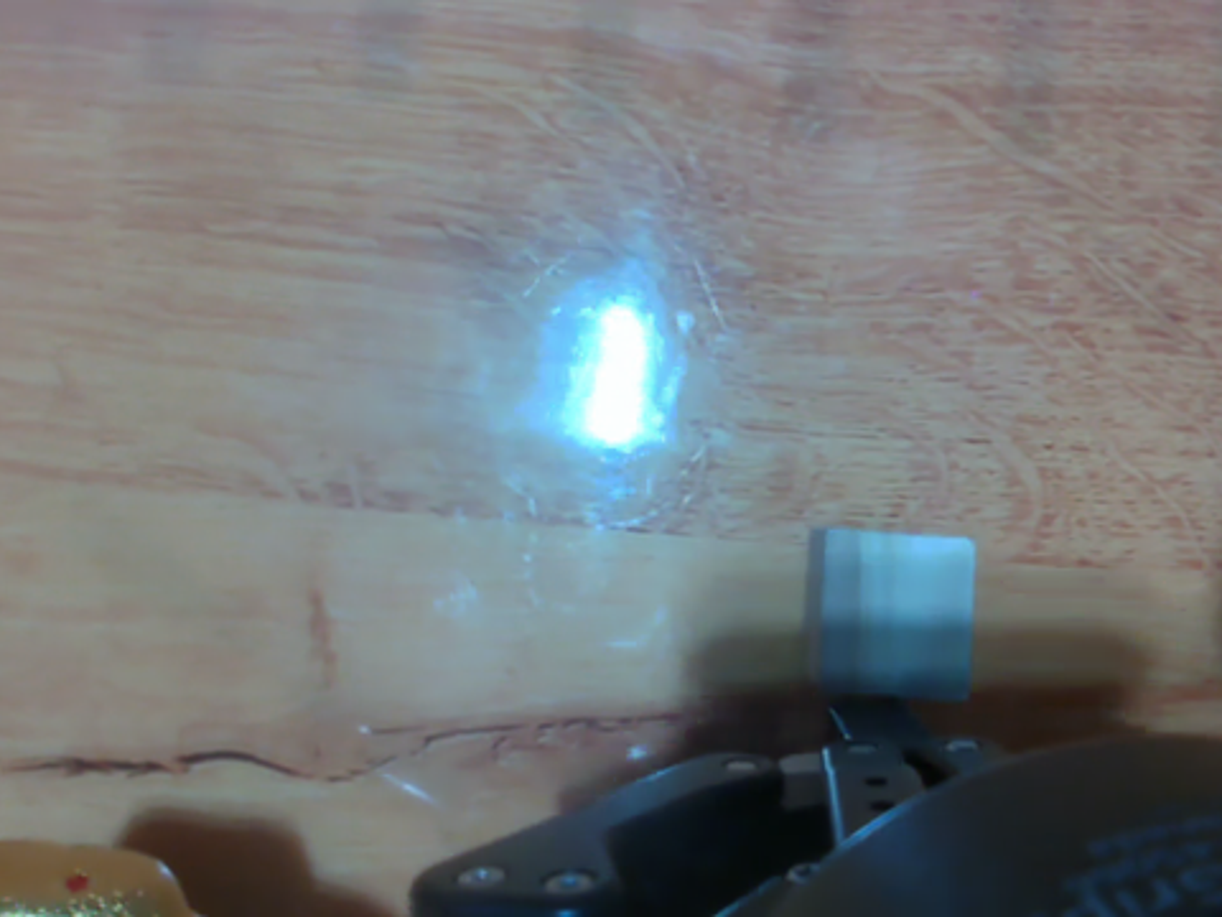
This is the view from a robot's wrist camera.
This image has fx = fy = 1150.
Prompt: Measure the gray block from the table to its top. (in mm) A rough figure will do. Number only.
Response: 22

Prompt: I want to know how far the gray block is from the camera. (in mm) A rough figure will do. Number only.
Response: 222

